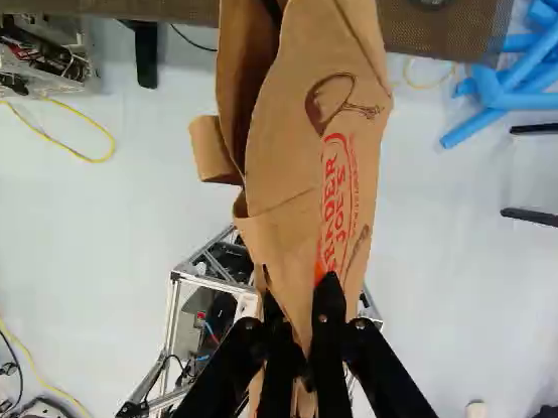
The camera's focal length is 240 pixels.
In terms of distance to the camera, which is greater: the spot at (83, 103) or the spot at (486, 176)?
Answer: the spot at (83, 103)
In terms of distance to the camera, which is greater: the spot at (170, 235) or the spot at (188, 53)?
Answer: the spot at (170, 235)
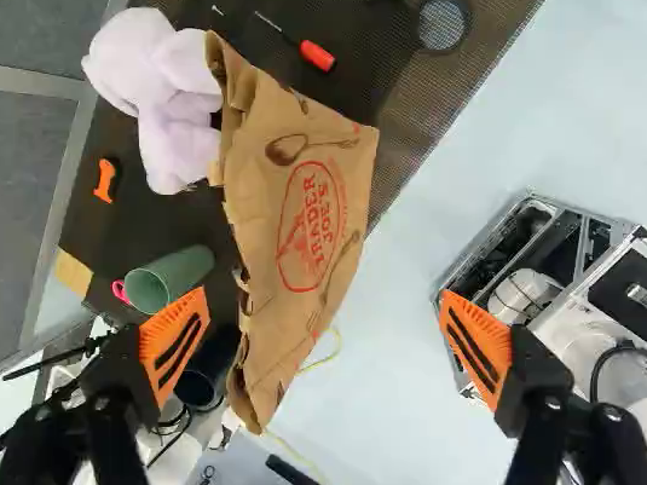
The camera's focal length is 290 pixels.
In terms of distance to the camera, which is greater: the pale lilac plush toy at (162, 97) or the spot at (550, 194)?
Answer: the spot at (550, 194)
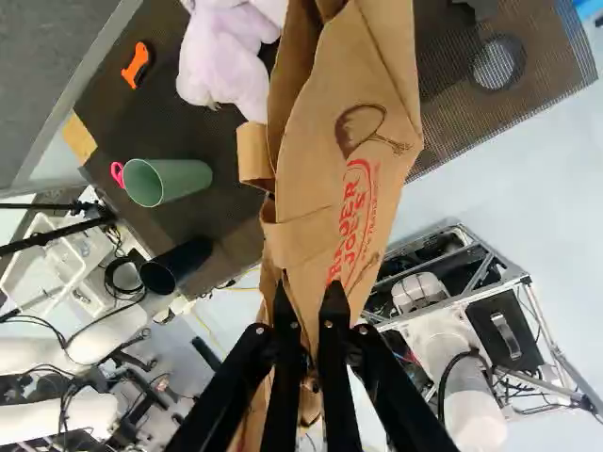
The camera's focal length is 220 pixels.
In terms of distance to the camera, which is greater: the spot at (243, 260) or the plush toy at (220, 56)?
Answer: the spot at (243, 260)
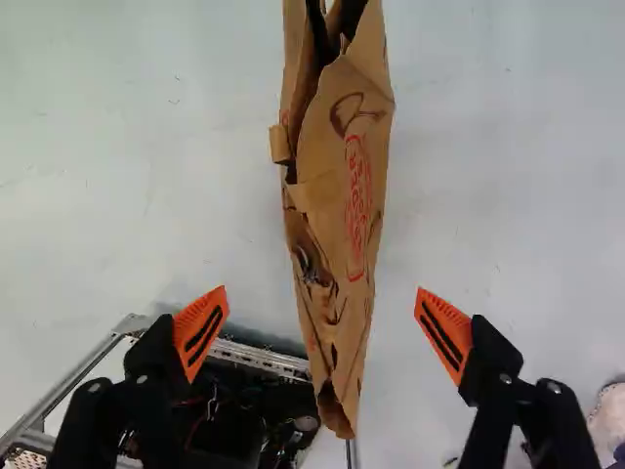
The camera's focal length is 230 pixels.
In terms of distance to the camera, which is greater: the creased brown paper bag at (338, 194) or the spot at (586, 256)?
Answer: the spot at (586, 256)
